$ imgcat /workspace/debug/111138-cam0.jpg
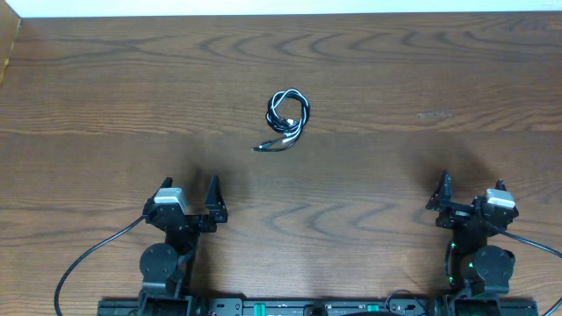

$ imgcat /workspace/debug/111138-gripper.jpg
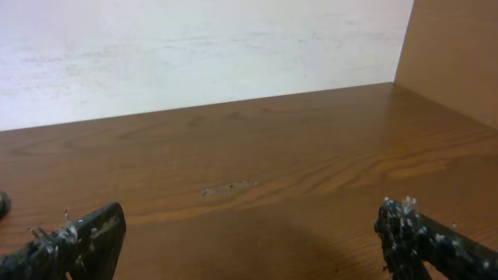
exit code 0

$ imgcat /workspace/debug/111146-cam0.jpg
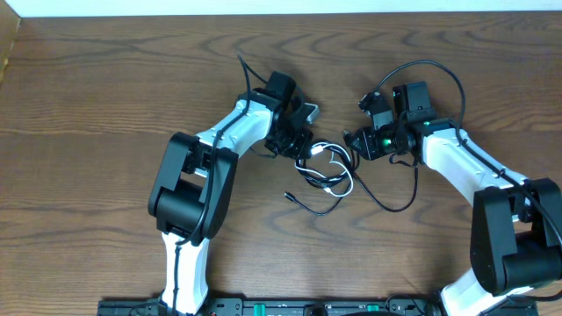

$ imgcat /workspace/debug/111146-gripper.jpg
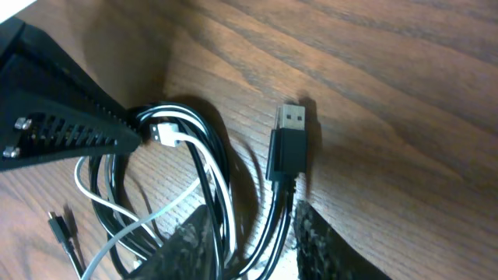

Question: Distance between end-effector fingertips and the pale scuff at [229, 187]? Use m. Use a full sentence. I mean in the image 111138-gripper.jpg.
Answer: Measured at the fingertips, my distance to the pale scuff at [229, 187] is 0.267 metres.

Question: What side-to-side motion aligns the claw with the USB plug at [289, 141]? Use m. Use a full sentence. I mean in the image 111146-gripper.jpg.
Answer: The off-center distance of the USB plug at [289, 141] from the gripper centerline is 0.021 metres to the right.

